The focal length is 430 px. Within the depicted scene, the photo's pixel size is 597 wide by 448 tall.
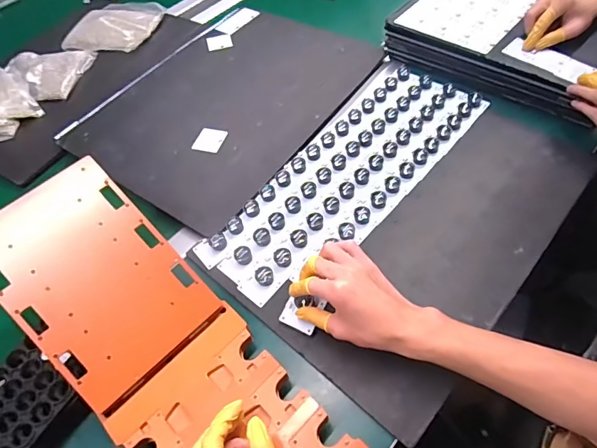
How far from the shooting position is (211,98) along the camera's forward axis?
753mm

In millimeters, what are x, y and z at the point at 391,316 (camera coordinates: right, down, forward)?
(95, 93, 433)

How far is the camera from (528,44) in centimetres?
64.1

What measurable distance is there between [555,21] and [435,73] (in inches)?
7.40

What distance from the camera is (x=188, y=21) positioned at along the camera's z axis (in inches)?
37.13

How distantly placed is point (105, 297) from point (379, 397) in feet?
1.02

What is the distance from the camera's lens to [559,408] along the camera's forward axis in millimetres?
392

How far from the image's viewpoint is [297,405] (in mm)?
438

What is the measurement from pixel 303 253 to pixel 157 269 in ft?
0.59

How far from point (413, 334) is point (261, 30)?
683 mm

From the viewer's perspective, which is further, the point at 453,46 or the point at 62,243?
the point at 453,46

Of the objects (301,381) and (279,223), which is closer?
(301,381)

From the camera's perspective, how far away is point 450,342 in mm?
420

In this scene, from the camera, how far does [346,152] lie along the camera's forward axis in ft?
2.14

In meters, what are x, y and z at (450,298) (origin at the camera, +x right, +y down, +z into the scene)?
(0.182, 0.088, 0.506)

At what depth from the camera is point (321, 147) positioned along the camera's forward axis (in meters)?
0.67

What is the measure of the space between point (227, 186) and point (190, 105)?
0.645ft

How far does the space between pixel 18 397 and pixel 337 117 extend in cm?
54.8

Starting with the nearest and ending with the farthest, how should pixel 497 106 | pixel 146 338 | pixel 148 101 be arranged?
pixel 146 338 < pixel 497 106 < pixel 148 101

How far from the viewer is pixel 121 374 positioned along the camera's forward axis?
461 mm

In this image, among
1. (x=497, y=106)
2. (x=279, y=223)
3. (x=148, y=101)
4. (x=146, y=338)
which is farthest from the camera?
(x=148, y=101)

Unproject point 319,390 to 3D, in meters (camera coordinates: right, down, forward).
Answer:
(0.024, 0.184, 0.479)
